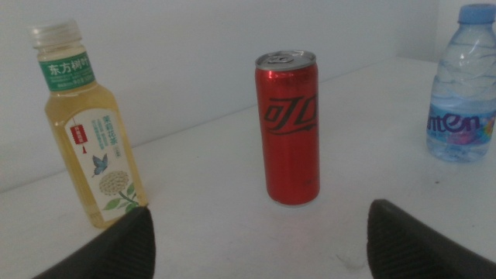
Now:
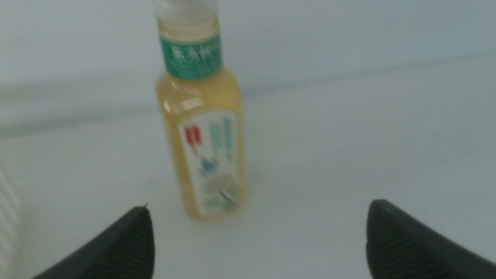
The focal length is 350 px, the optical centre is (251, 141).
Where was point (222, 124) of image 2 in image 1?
[103, 122]
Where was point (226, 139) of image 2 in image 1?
[111, 137]
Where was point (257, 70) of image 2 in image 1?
[151, 118]
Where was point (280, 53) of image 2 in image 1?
[166, 102]
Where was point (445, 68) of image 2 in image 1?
hidden
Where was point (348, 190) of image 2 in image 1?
[236, 179]
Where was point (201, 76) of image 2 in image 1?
[77, 85]
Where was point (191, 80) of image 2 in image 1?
[69, 88]
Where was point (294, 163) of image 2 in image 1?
[190, 174]
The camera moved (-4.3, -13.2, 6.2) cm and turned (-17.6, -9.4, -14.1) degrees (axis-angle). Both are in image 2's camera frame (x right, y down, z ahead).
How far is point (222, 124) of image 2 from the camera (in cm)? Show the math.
Same point in image 1: (103, 122)
Lens distortion: small
Corrected for the turn = (103, 122) rotated by (17.6, 9.4, 14.1) degrees = (180, -17)
Parallax in y = -17 - 124 = -141 px
Pixels from centre = -17 - 141 = -158 px
Depth = (focal length * move down - pixels from centre * move ahead) / parallax = (350 * (-13.2) - (-158) * 6.2) / (-141) = (-4620 - (-979.6)) / (-141) = -3640.4 / (-141) = 25.8 cm
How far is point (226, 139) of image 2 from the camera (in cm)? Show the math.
Same point in image 1: (111, 137)
Lens distortion: small
Corrected for the turn = (111, 137) rotated by (17.6, 9.4, 14.1) degrees = (186, 1)
Parallax in y = 1 - 139 = -138 px
Pixels from centre = 1 - 141 = -140 px
Depth = (focal length * move down - pixels from centre * move ahead) / parallax = (350 * (-13.2) - (-140) * 6.2) / (-138) = (-4620 - (-868)) / (-138) = -3752 / (-138) = 27.2 cm
